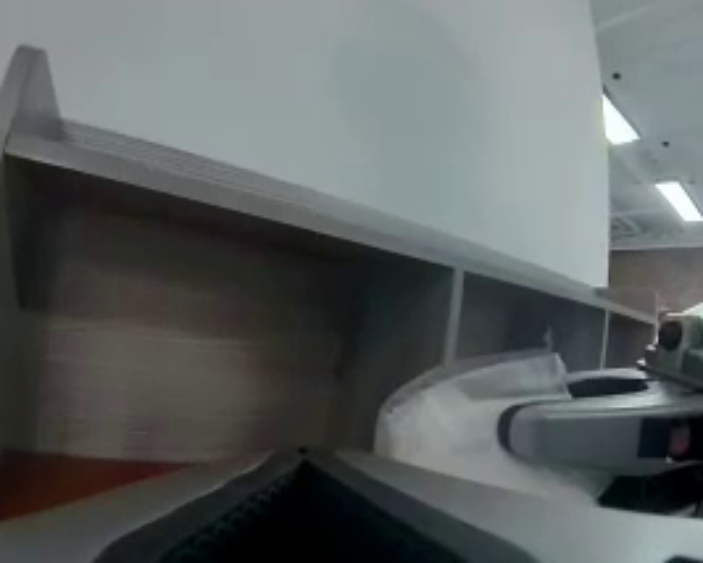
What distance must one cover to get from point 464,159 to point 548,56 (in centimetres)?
39.5

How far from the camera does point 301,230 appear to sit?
24.7 cm

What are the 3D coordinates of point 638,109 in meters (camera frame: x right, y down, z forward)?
(2.219, -1.248, 2.588)

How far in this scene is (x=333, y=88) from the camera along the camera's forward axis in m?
0.402

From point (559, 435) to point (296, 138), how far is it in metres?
0.333

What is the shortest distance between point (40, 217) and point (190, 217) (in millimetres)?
124

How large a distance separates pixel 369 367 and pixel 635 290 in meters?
0.578

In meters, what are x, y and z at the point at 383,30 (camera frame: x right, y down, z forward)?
(0.047, -0.311, 0.441)

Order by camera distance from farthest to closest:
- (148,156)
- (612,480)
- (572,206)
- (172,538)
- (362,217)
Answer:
(572,206), (362,217), (148,156), (612,480), (172,538)

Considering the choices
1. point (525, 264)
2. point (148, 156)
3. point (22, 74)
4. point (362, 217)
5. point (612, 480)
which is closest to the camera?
point (22, 74)

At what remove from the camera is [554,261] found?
26.25 inches

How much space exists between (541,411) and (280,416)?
0.260 meters

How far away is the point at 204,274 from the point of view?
32.9 centimetres

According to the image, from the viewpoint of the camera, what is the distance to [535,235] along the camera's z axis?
0.631m

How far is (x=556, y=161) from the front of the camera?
0.677m

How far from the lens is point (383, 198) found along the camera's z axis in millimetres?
442

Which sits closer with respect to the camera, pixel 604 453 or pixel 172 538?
pixel 172 538

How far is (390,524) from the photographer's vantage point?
7.6cm

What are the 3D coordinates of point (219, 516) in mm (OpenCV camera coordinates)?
(-25, 48, 72)

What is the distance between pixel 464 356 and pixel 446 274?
0.242 metres

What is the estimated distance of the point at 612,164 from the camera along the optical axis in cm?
343.1

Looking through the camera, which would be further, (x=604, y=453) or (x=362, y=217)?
(x=362, y=217)

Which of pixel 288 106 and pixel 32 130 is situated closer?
pixel 32 130
